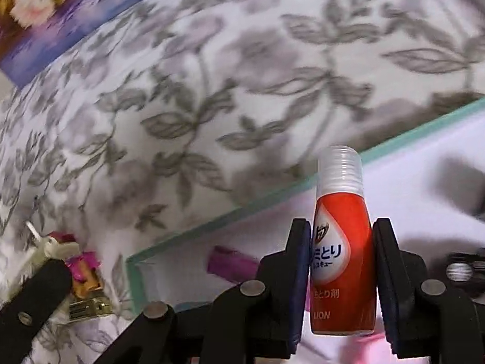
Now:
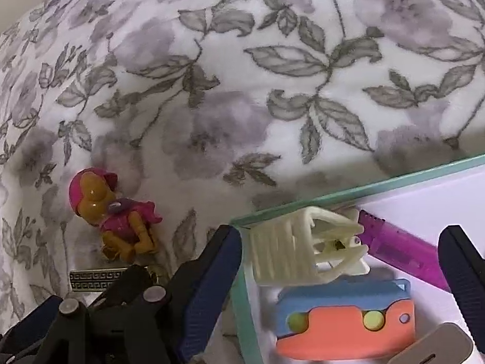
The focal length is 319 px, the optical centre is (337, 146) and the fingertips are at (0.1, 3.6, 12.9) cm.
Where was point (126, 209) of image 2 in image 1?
[76, 259]
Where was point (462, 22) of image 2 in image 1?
[309, 49]
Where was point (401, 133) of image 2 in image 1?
[250, 170]
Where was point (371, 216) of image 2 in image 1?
[221, 246]
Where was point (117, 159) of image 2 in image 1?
[72, 222]
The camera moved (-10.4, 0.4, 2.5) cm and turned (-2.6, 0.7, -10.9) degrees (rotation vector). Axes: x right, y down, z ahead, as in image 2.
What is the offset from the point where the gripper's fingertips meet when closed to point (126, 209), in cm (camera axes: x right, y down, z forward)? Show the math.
Same point in image 1: (76, 259)
Lens distortion: too large to triangulate
Estimated depth ≈ 16.2 cm
Right of the camera ≈ -13.0 cm
Down from the camera ≈ 3.9 cm
From the fingertips = (right, down, depth) - fingertips = (-13.0, 3.9, 16.2) - (0.1, 3.6, 12.9) = (-13.1, 0.3, 3.3) cm
Between the fingers? no
